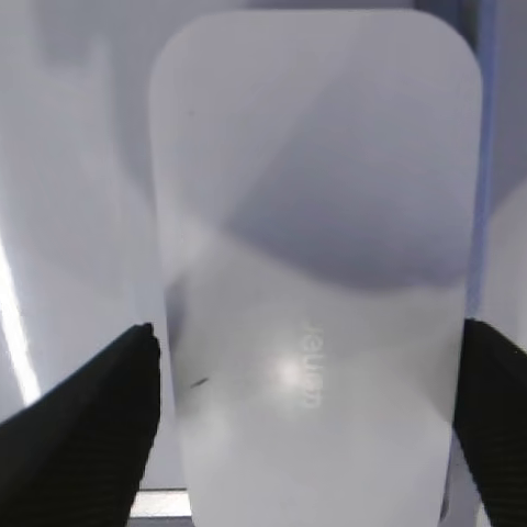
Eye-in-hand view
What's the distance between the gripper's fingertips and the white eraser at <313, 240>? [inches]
Approx. 1.2 inches
